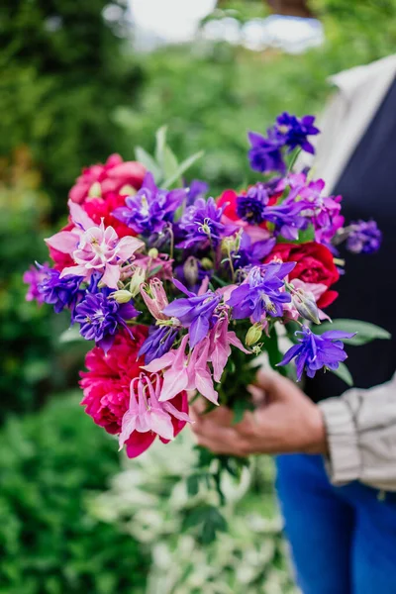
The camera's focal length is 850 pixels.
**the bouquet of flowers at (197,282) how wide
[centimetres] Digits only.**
26.5

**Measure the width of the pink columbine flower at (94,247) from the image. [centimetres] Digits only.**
5.6

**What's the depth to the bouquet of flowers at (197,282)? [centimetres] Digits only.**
74.9

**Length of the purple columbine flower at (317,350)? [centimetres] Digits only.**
6.3

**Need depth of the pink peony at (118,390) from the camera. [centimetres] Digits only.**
68.4

